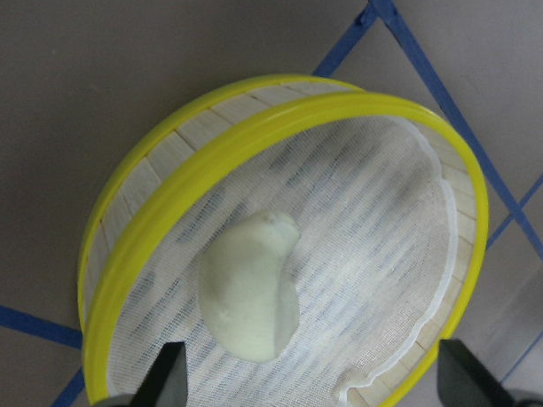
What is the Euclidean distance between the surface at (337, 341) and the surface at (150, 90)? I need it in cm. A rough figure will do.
20 cm
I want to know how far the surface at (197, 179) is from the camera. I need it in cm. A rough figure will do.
14 cm
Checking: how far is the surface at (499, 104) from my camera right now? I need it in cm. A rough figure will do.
29 cm
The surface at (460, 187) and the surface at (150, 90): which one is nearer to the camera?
the surface at (150, 90)
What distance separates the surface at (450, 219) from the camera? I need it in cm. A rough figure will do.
25 cm
